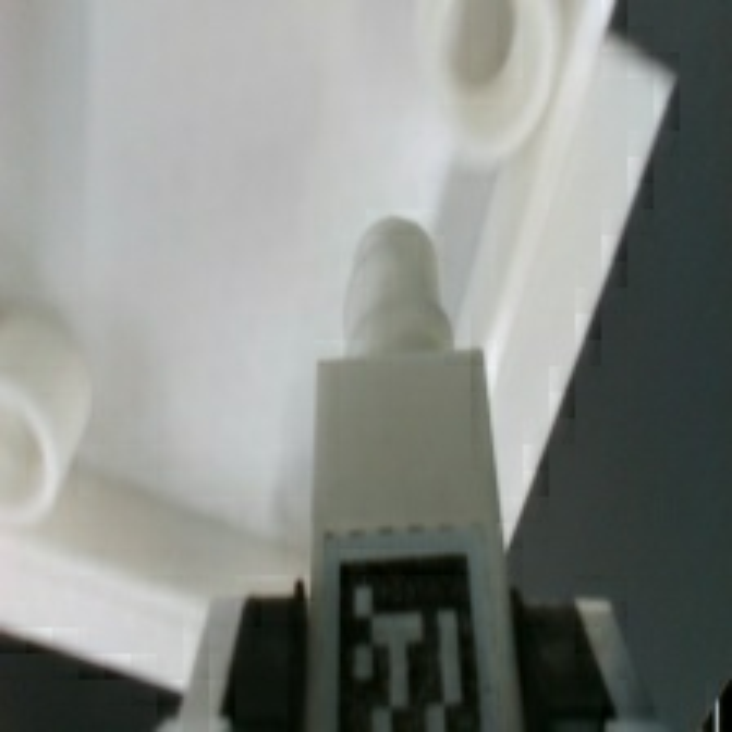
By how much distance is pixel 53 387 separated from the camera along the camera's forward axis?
0.549ft

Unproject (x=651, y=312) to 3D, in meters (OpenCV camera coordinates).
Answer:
(0.099, -0.010, 0.183)

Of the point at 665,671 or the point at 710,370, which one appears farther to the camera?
the point at 665,671

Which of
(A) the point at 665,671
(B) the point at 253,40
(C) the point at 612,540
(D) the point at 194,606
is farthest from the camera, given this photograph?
(A) the point at 665,671

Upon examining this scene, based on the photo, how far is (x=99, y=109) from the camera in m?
0.154

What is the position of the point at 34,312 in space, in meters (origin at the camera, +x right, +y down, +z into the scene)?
(-0.111, -0.009, 0.171)

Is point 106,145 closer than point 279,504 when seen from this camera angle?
Yes

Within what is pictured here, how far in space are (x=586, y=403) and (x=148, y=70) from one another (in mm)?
162

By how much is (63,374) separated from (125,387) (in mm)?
19

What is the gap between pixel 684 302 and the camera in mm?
183

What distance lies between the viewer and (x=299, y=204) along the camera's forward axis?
0.540 ft

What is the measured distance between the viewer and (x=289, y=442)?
18.9 cm

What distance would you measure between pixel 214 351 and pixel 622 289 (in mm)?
142

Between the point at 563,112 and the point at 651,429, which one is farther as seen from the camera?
the point at 651,429

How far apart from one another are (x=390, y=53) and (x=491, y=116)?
0.033 meters

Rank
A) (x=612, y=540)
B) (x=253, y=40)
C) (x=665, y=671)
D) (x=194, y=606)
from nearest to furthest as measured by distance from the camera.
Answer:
1. (x=253, y=40)
2. (x=194, y=606)
3. (x=612, y=540)
4. (x=665, y=671)

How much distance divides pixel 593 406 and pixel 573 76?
7.4 centimetres

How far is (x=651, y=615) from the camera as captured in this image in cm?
22.7

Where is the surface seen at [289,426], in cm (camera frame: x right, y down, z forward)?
(-3.0, 1.4, 18.7)

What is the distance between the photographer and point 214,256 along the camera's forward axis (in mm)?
168

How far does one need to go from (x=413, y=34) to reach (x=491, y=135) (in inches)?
1.17

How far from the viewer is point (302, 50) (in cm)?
15.2

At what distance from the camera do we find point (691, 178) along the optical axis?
0.169m
